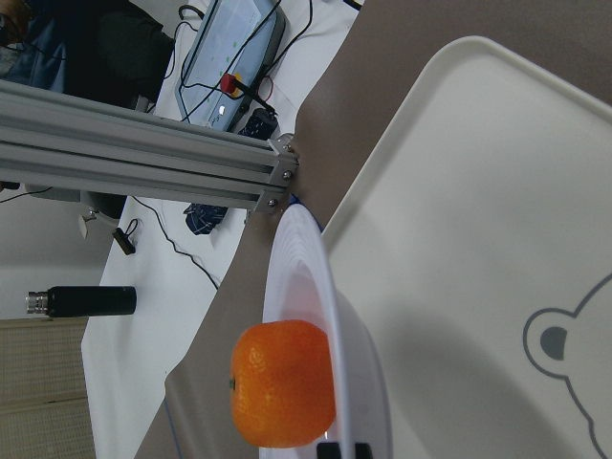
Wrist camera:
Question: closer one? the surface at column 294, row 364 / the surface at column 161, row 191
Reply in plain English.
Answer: The surface at column 294, row 364.

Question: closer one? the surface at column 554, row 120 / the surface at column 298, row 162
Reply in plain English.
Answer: The surface at column 554, row 120.

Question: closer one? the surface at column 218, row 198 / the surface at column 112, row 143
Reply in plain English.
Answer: The surface at column 112, row 143.

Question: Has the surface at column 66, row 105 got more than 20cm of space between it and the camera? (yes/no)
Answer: Yes.

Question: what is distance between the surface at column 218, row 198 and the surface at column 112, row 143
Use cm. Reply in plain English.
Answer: Just about 10.5cm.

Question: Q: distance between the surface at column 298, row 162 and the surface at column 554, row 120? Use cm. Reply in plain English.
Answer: Looks like 22.6cm.

